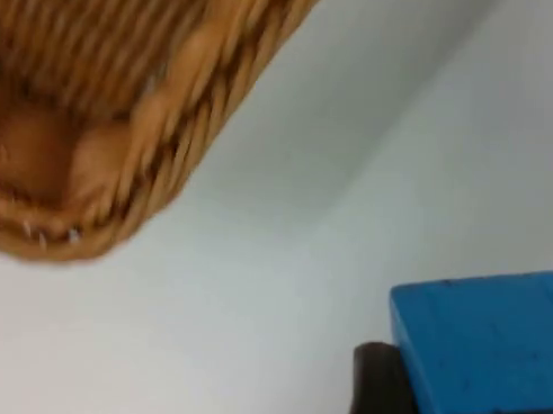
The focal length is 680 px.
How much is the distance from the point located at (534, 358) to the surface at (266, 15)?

113 mm

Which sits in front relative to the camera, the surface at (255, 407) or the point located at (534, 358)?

The point located at (534, 358)

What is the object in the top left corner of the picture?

It is a brown wicker basket.

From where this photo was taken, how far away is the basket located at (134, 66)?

227 mm

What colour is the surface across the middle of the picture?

White or pale grey

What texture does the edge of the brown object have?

Woven, like a braid

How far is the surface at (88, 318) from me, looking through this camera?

254 mm

